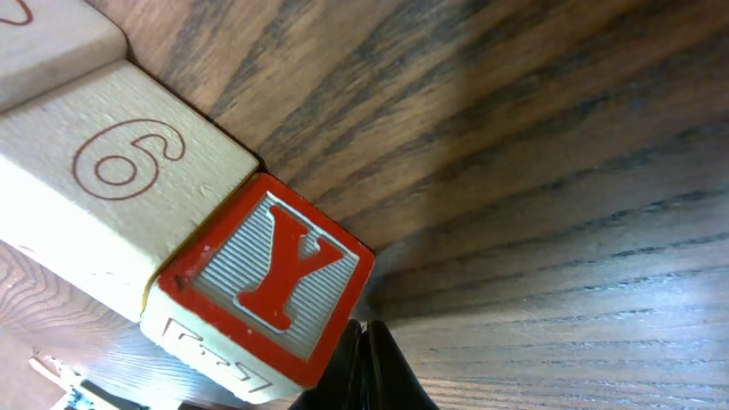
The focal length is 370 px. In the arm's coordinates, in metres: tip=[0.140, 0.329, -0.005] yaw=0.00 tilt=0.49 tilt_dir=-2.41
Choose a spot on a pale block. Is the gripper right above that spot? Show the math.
Pale block: at (122, 169)
Going straight down, the gripper lands at: (368, 321)
Gap right in the image ≈ -0.033 m
Gap up in the image ≈ 0.056 m
Image right, in the arm's axes = (cos(yaw), sin(yaw)) = (cos(0.00), sin(0.00)) = (1.000, 0.000)
Image up, in the arm's axes = (-sin(yaw), cos(yaw)) = (0.000, 1.000)
Move = gap right * image right + gap up * image up = -0.033 * (1.000, 0.000) + 0.056 * (0.000, 1.000) = (-0.033, 0.056) m
New position = tip + move = (0.140, 0.329) + (-0.033, 0.056) = (0.107, 0.385) m
Length of the move = sqrt((-0.033)^2 + 0.056^2) = 0.065 m
Lined up (within 0.02 m)? 0.065 >= 0.02, so no
